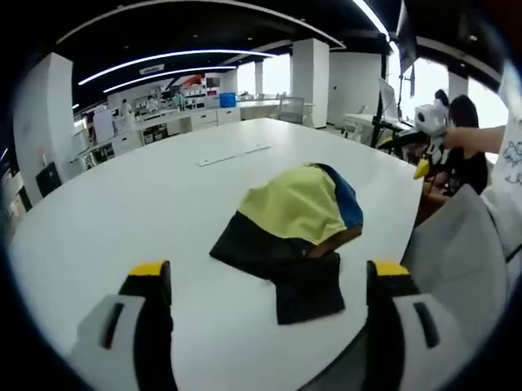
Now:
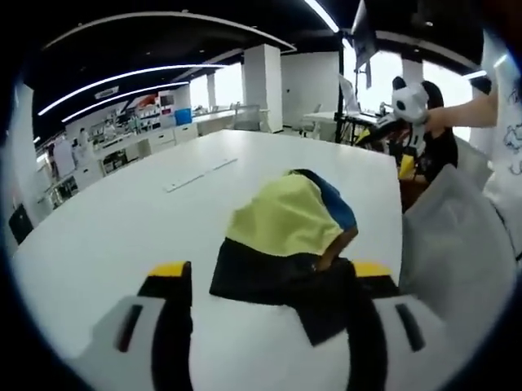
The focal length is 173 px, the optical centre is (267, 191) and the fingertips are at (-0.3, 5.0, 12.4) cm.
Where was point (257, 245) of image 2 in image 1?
[261, 223]
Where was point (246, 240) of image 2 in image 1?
[253, 217]
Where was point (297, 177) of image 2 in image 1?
[314, 170]
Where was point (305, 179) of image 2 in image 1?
[321, 173]
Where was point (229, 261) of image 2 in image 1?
[234, 231]
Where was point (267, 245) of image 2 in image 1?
[270, 225]
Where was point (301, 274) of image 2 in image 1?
[291, 256]
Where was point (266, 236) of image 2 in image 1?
[271, 217]
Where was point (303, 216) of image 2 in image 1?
[310, 206]
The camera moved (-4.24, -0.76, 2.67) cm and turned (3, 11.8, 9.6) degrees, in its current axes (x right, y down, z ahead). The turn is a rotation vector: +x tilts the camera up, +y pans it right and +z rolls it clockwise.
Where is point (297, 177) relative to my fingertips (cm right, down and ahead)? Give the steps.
Match in image 1: (314, 170)
Lens distortion: small
Corrected for the turn = (314, 170) rotated by (-3, -11.8, -9.6) degrees = (274, 175)
Parallax in x = 274 − 297 = -23 px
Pixels from centre = 274 − 267 = 7 px
Depth = (focal length × move right − pixels from centre × move ahead) / parallax = (173 × (-4.24) − 7 × 2.67) / (-23) = (-733.52 − 18.69) / (-23) = -752.21 / (-23) = 32.7 cm
Right of the camera ≈ 5.7 cm
Down from the camera ≈ -2.8 cm
From the fingertips = (right, down, depth) − fingertips = (5.7, -2.8, 32.7) − (-0.3, 5.0, 12.4) = (6.0, -7.8, 20.3) cm
If I closed now, would that point be between the fingertips? no
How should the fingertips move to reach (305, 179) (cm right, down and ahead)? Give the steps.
Match in image 1: (321, 173)
Lens distortion: small
Corrected for the turn = (321, 173) rotated by (-3, -11.8, -9.6) degrees = (281, 177)
Parallax in x = 281 − 305 = -24 px
Pixels from centre = 281 − 267 = 14 px
Depth = (focal length × move right − pixels from centre × move ahead) / parallax = (173 × (-4.24) − 14 × 2.67) / (-24) = (-733.52 − 37.38) / (-24) = -770.9 / (-24) = 32.1 cm
Right of the camera ≈ 7.2 cm
Down from the camera ≈ -2.3 cm
From the fingertips = (right, down, depth) − fingertips = (7.2, -2.3, 32.1) − (-0.3, 5.0, 12.4) = (7.5, -7.3, 19.7) cm
If I closed now, would that point be between the fingertips? no
